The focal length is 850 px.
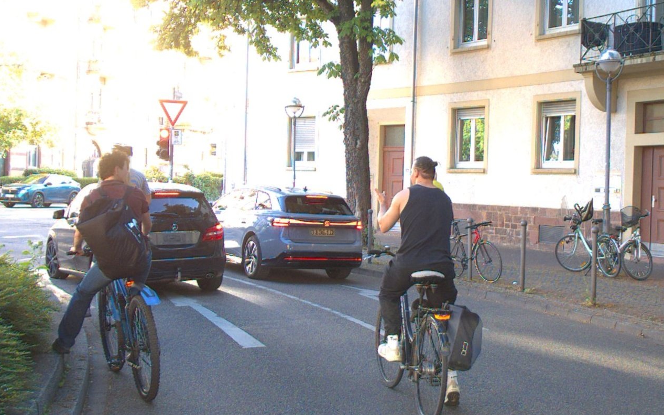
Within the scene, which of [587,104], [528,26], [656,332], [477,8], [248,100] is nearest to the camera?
[656,332]

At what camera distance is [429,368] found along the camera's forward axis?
224 inches

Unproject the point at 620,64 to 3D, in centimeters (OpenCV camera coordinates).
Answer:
(505, -239, 1448)

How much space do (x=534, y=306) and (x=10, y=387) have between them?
834cm

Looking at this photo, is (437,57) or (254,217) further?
(437,57)

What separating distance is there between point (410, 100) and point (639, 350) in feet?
52.1

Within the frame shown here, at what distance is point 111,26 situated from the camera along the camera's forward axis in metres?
64.8

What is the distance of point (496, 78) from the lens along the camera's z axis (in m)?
21.1

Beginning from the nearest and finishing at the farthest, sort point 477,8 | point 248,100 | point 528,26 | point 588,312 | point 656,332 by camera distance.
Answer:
point 656,332 → point 588,312 → point 528,26 → point 477,8 → point 248,100

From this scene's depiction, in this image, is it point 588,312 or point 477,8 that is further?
point 477,8

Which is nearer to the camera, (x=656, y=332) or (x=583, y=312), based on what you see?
(x=656, y=332)

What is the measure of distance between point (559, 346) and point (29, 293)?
507 cm

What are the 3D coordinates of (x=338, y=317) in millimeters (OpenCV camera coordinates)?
(80, 1255, 10150)

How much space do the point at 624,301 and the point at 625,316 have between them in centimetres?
113

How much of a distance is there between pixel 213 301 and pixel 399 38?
14265mm

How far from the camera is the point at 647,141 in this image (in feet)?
56.3

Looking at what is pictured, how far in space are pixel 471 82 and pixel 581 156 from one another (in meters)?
4.18

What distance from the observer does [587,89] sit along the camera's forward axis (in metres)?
18.2

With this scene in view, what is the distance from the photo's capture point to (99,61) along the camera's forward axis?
63912 mm

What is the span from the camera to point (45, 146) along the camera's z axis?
167 feet

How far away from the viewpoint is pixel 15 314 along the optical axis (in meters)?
6.07

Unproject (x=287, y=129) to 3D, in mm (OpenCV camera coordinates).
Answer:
(-1410, -2420, 27467)

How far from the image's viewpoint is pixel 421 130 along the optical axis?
23.4 metres
